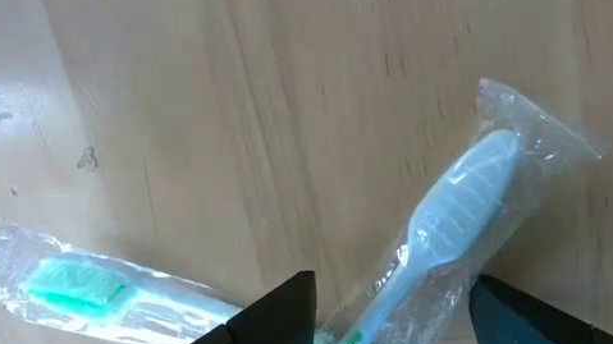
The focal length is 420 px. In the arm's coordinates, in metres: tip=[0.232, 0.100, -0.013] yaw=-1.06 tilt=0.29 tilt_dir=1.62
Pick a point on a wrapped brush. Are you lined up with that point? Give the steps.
Wrapped brush: pixel (439, 269)
Spot straight below the gripper: (396, 298)
Gap right in the image ~ 0.012 m
Gap up in the image ~ 0.015 m
Image right, in the arm's axes = (cos(yaw), sin(yaw)) = (cos(-1.06), sin(-1.06)) = (0.489, -0.872)
Image up, in the arm's axes = (-sin(yaw), cos(yaw)) = (0.872, 0.489)
Move = gap right * image right + gap up * image up = 0.012 * (0.489, -0.872) + 0.015 * (0.872, 0.489) = (0.019, -0.003) m
Goal = tip + move = (0.232, 0.100) + (0.019, -0.003) = (0.251, 0.097) m
Distance to move = sqrt(0.019**2 + (-0.003)**2) = 0.019 m
Lined up (within 0.02 m)? 0.019 < 0.02, so yes
